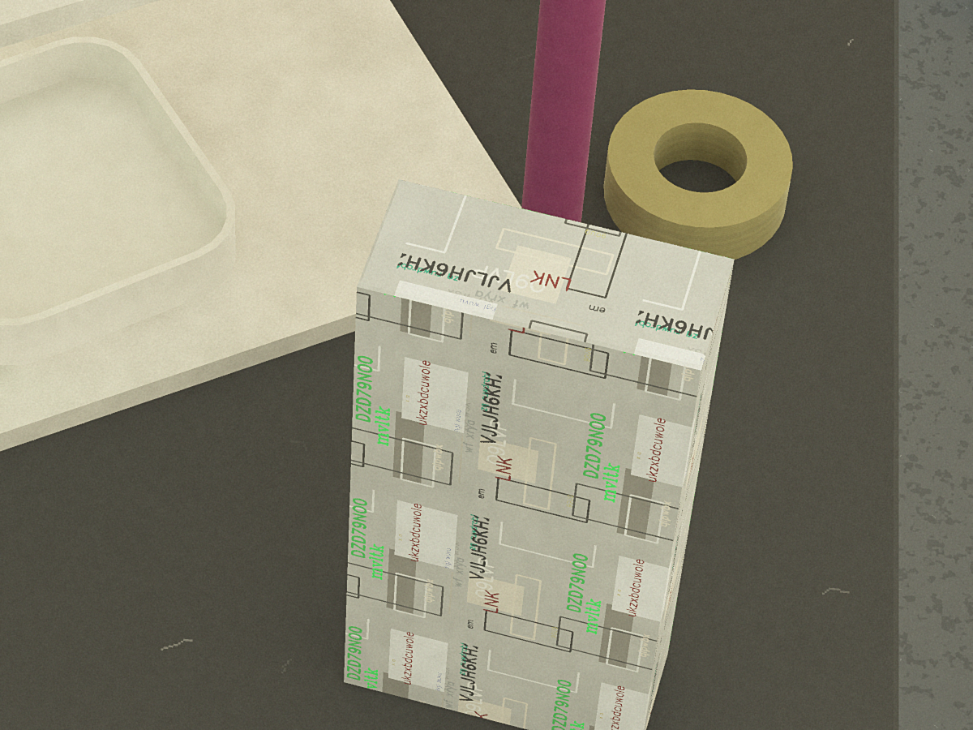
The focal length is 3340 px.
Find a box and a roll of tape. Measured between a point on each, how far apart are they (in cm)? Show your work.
Box: at (524, 459), depth ≈ 91.0 cm
Roll of tape: at (704, 139), depth ≈ 115.3 cm
Gap across the image ≈ 12.2 cm
Depth gap = 115.3 − 91.0 = 24.3 cm
Total distance = √(gap across the image² + depth gap²) = √(12.2² + 24.3²) = 27.2 cm
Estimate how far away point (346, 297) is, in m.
1.104
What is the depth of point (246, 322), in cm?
109.5
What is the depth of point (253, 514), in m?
1.058
